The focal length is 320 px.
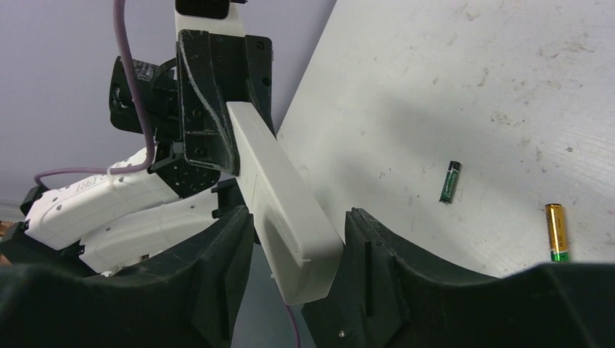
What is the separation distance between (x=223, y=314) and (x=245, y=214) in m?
0.045

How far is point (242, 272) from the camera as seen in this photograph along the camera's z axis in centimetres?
13.1

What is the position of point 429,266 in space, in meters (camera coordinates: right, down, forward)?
(0.031, 0.023, 0.077)

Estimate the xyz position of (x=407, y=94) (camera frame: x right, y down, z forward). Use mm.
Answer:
(132, -102, 405)

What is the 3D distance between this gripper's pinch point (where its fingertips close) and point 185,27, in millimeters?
190

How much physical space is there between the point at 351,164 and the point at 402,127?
101 mm

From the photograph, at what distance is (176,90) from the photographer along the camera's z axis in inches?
12.04

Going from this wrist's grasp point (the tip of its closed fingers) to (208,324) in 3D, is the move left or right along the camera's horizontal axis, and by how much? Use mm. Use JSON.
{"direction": "left", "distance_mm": 23}

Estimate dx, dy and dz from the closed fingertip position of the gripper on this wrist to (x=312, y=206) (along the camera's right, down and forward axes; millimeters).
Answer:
(6, -4, -13)

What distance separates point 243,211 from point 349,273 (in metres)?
0.306

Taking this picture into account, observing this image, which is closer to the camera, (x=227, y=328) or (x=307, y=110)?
(x=227, y=328)

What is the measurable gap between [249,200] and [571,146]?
247 millimetres

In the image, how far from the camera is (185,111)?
0.241m

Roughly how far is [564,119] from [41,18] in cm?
72.7

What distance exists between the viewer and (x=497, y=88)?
0.990 ft

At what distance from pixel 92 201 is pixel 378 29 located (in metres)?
0.469

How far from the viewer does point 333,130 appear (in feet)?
1.751

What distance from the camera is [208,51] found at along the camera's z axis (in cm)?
23.3

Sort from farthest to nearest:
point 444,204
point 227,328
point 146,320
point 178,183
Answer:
point 178,183 → point 444,204 → point 227,328 → point 146,320

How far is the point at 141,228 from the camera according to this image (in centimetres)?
42.5

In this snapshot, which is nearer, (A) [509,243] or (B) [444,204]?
(A) [509,243]

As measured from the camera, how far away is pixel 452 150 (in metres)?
0.328

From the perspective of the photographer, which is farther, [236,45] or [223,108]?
[236,45]

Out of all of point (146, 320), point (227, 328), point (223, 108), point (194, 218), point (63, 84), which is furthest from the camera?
point (63, 84)

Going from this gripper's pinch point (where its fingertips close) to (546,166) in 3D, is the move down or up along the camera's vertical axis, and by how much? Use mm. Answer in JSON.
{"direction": "up", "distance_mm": 24}

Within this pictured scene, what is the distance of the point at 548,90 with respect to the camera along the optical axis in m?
0.262

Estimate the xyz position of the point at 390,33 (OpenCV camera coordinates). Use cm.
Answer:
(12.7, -20.8, 46.6)
